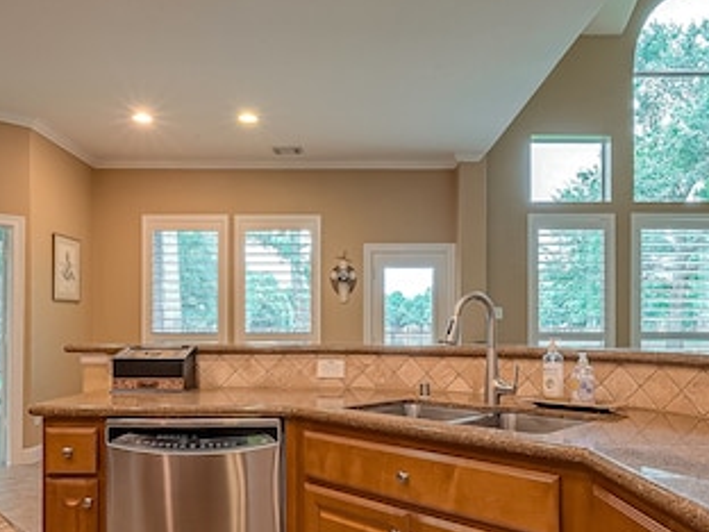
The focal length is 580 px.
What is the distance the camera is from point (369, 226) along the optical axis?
19.4 ft

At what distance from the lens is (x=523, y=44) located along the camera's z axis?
3593 millimetres

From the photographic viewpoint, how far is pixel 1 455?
4.67 metres

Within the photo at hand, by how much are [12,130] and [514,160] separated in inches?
173

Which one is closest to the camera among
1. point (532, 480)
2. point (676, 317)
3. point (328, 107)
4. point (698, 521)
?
point (698, 521)

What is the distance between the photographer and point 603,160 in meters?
5.89

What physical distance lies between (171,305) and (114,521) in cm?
409

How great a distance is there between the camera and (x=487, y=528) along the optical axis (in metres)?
1.42

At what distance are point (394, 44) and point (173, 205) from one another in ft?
10.4

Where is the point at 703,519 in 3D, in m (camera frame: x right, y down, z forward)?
(0.54, 0.39, 0.87)

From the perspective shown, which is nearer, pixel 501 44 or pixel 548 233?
pixel 501 44

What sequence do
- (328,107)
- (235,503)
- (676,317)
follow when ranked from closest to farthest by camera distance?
(235,503), (328,107), (676,317)

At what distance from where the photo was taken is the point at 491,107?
15.1 feet

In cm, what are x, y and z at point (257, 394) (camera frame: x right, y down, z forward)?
(-39, 53, 230)

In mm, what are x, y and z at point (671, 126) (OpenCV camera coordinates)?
(3093, -1327, 5951)

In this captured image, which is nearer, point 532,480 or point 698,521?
point 698,521

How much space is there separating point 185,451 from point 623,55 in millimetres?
5762

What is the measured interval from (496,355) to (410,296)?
3706 mm

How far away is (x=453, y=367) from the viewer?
2327 mm

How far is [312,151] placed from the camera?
5683 millimetres

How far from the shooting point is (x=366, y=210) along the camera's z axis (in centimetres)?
594

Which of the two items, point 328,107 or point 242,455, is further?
point 328,107

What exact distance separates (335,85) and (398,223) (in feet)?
6.62
